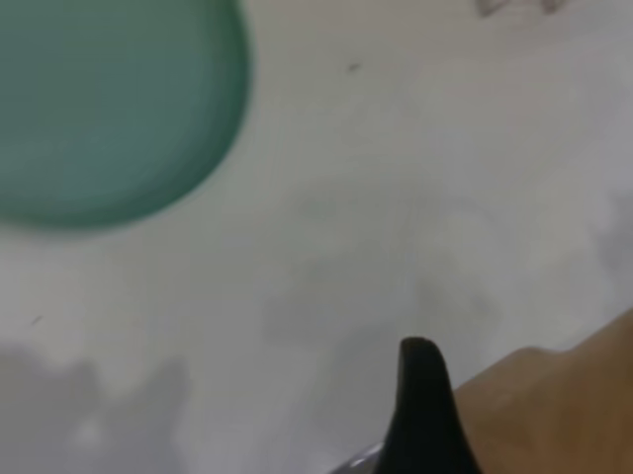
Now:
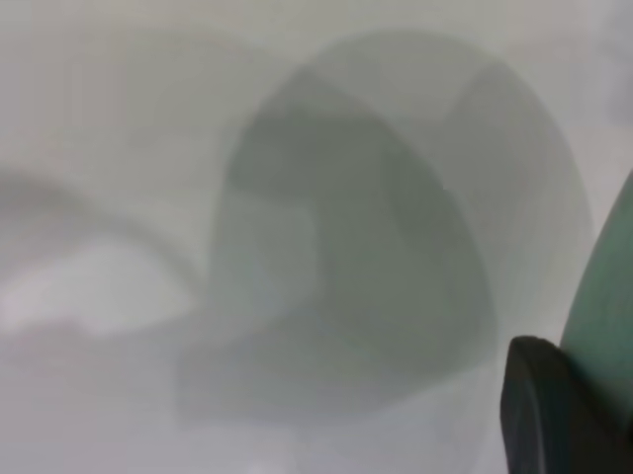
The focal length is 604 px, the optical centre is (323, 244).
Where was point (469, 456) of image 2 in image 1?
[218, 170]
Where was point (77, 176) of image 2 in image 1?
out of view
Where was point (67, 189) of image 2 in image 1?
out of view
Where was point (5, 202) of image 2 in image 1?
out of view
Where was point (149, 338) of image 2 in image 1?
out of view
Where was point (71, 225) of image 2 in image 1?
out of view
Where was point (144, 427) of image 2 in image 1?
out of view
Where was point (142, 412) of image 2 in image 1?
out of view
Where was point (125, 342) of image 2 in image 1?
out of view
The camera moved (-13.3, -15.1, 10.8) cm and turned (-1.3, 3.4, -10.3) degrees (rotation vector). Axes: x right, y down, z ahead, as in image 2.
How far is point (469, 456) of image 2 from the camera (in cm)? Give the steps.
Same point in image 1: (218, 170)
Lens distortion: small
Corrected for the turn = (218, 170) rotated by (1.3, -3.4, 10.3) degrees = (197, 134)
Disparity in y = 134 − 456 = -322 px
Pixels from centre = 134 − 244 = -110 px
Depth = (focal length × move down − pixels from centre × move ahead) ÷ disparity = (604 × (-15.1) − (-110) × 10.8) ÷ (-322) = (-9120.4 − (-1188)) ÷ (-322) = -7932.4 ÷ (-322) = 24.6 cm
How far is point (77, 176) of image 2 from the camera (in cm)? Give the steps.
Same point in image 1: out of view, so can't triangulate
Depth ≈ 16.2 cm
